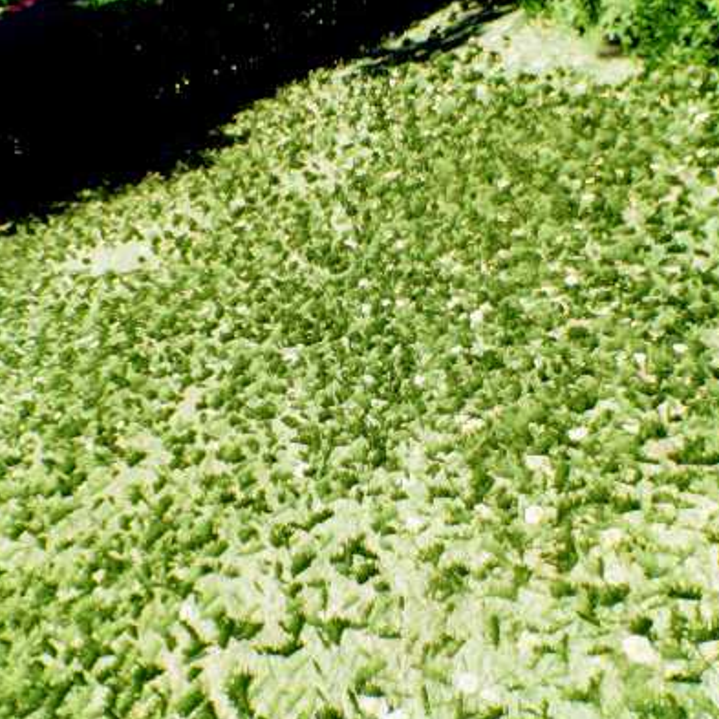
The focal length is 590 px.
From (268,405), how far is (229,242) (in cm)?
228

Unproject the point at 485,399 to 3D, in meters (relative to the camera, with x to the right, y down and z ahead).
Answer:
(0.62, 0.19, 2.86)

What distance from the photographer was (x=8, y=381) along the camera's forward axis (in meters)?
4.72

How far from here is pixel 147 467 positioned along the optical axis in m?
3.36

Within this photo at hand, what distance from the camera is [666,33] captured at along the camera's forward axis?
14.5ft

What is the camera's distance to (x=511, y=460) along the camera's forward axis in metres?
2.50

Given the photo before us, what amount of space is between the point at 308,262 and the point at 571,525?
292 centimetres

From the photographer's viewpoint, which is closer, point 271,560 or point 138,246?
point 271,560

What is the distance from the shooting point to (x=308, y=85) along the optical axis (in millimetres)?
7602

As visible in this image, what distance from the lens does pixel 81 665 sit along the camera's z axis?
242 cm

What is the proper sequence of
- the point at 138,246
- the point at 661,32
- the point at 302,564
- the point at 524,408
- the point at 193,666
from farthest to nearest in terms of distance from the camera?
the point at 138,246, the point at 661,32, the point at 524,408, the point at 302,564, the point at 193,666

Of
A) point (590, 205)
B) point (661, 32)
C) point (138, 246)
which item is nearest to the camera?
point (590, 205)

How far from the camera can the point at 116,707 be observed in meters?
2.13

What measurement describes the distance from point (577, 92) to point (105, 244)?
15.5ft

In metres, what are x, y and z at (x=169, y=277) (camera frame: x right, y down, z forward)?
(-1.68, -0.73, 5.16)

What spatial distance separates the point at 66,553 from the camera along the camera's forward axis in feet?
10.1

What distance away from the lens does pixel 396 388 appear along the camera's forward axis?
10.2ft

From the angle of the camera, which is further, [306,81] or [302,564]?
[306,81]

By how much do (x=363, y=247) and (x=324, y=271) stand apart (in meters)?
0.38

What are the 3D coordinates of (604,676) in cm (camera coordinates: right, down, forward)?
(75, 96, 179)

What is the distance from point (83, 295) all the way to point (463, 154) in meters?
3.64

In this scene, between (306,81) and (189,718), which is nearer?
(189,718)

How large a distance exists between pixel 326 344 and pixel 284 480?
1.01 m
